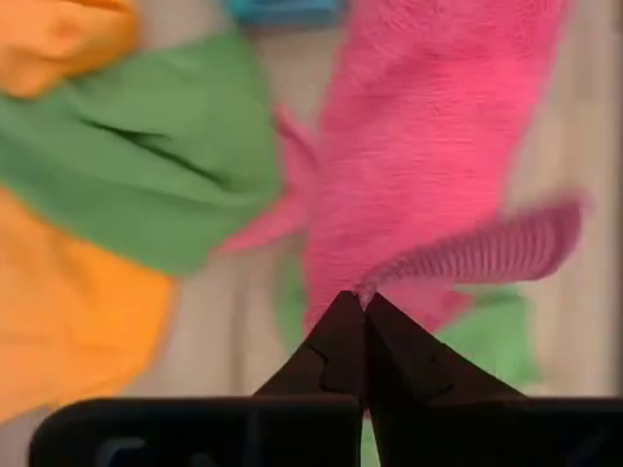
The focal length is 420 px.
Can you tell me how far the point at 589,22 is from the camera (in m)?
0.427

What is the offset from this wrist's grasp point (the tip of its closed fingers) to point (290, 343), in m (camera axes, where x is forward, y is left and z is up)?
(0.288, 0.034, -0.084)

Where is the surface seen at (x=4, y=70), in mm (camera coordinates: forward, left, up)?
(357, 256, 136)

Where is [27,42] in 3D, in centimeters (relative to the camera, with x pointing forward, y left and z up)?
(35.5, 23.6, 15.9)

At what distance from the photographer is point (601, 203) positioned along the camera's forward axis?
42.1 cm

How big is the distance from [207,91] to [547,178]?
34.6 centimetres

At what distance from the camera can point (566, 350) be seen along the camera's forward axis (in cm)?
41.5

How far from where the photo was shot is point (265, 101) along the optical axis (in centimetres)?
38.5

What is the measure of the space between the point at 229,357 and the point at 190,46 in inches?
11.88

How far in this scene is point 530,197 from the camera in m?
0.418

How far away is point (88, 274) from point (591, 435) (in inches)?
16.63

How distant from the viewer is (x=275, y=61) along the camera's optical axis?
0.413 meters

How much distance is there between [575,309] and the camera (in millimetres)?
417

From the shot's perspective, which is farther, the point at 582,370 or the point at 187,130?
the point at 582,370

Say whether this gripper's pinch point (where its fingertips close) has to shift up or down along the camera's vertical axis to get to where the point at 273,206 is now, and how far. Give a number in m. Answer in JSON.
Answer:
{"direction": "up", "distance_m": 0.043}

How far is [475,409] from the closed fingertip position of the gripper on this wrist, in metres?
0.065

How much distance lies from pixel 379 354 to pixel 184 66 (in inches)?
15.64

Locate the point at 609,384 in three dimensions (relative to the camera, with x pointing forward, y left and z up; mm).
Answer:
(415, -307, -156)

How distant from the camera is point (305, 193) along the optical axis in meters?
0.370

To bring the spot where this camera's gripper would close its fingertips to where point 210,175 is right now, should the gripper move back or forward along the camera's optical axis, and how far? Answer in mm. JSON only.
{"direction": "forward", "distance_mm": 266}

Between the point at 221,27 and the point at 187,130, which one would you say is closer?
the point at 187,130

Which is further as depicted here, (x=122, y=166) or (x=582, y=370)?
(x=582, y=370)

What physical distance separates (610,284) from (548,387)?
4.89 inches

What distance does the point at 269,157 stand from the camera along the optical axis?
361 mm

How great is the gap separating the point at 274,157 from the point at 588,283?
0.342 metres
